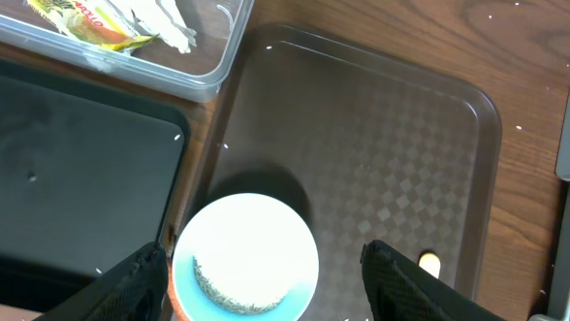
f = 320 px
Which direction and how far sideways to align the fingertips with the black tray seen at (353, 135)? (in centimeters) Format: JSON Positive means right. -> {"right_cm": 9.6}
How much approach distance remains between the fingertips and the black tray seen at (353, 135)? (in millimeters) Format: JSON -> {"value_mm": 234}
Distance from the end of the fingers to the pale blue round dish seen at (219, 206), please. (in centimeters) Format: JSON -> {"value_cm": 17.7}
